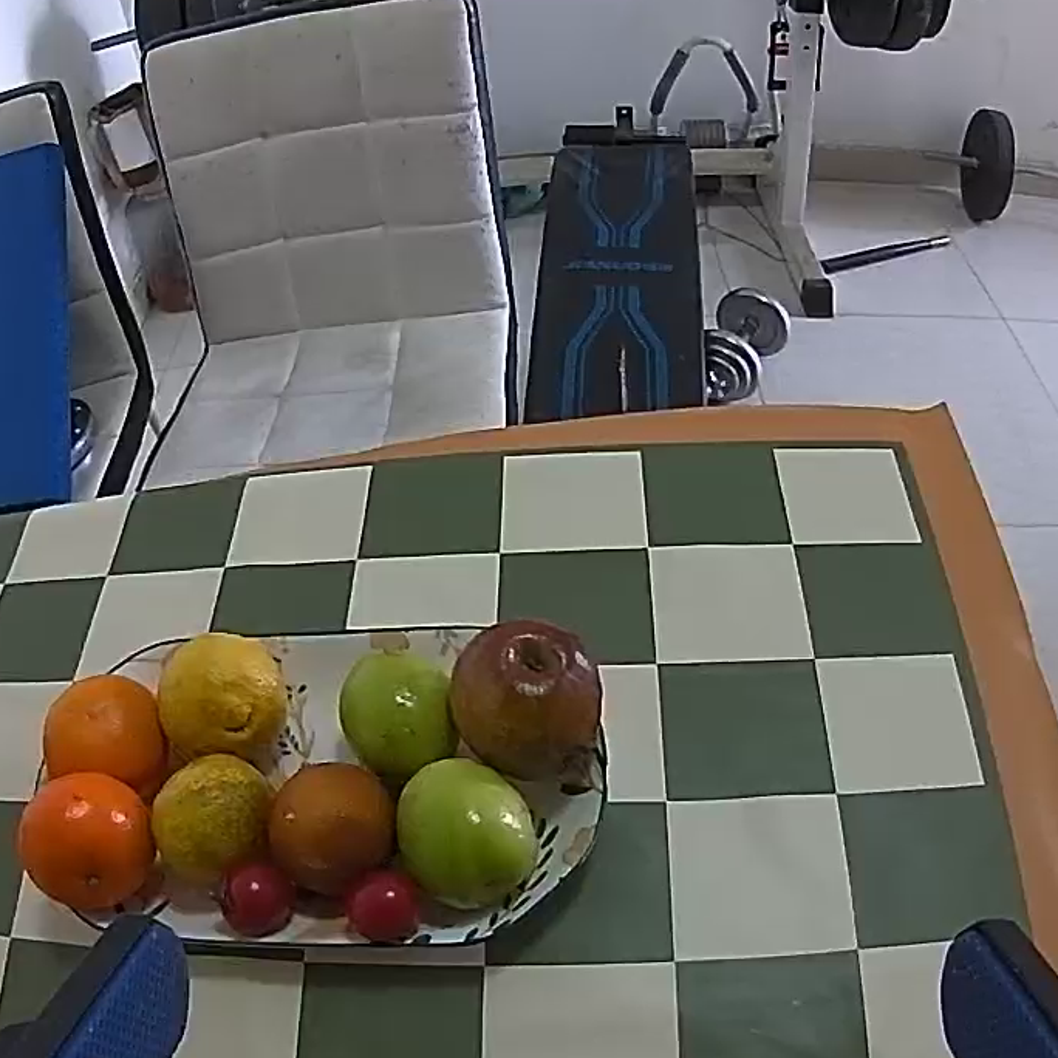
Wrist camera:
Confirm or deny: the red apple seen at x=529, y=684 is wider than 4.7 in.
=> No
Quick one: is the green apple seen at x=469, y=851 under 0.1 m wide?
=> Yes
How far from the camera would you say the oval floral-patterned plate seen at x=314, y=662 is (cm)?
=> The camera sees the oval floral-patterned plate seen at x=314, y=662 at a depth of 45.7 cm.
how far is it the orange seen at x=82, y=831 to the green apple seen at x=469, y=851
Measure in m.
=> The vector from the orange seen at x=82, y=831 to the green apple seen at x=469, y=851 has a length of 0.163 m.
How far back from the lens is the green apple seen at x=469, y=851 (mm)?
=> From where the picture was taken, the green apple seen at x=469, y=851 is about 364 mm away.
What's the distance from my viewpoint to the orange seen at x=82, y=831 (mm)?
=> Along the camera's viewing axis, the orange seen at x=82, y=831 is 356 mm out.
